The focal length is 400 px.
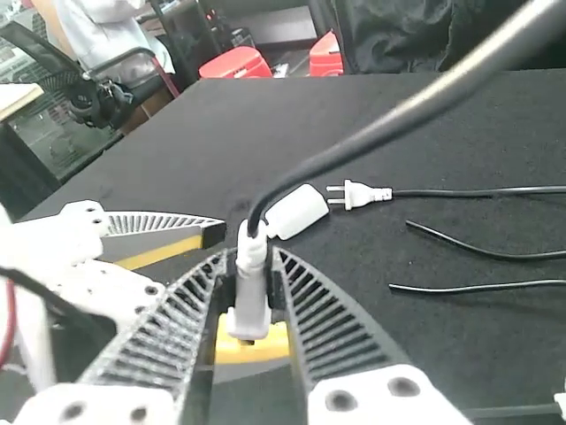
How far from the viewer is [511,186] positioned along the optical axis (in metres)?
0.303

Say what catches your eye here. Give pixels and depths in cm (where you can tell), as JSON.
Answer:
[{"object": "white plug", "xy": [250, 296], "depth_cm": 12.3}, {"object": "thick black cord", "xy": [389, 115]}]

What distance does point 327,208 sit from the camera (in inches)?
13.79

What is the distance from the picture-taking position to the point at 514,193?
0.972 ft

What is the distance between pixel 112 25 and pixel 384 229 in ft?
4.968

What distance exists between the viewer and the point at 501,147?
33.8cm

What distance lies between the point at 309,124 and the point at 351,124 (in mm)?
59

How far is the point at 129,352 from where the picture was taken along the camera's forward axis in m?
0.087

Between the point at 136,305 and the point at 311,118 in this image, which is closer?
the point at 136,305

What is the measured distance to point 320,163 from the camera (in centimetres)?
7.9

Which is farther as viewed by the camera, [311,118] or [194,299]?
[311,118]

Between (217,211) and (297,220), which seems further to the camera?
(217,211)

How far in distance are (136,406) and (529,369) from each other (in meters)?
0.213

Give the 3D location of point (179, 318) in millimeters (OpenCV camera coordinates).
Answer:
(-24, 27, 97)

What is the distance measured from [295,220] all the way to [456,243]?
0.127 meters

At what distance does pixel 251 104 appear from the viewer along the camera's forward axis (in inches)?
23.90

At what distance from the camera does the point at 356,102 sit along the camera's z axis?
490 mm

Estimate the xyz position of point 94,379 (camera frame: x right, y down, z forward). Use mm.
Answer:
(-36, 34, 80)
